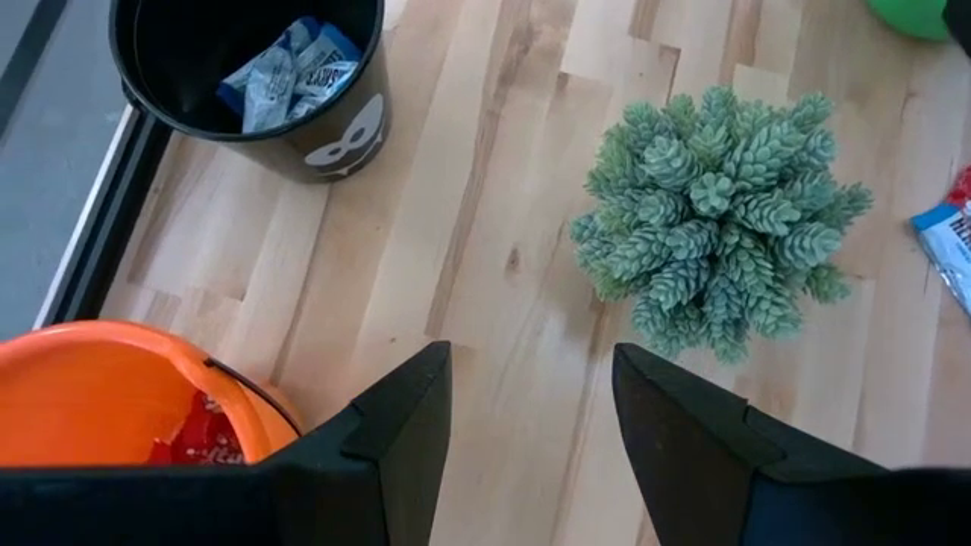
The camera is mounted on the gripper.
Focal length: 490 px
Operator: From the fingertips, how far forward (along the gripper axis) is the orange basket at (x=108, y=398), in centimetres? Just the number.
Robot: 13.1
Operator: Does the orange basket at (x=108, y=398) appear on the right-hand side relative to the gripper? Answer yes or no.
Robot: no
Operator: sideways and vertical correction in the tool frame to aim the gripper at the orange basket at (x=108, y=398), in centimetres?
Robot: 22.0 to the left / 9.8 down
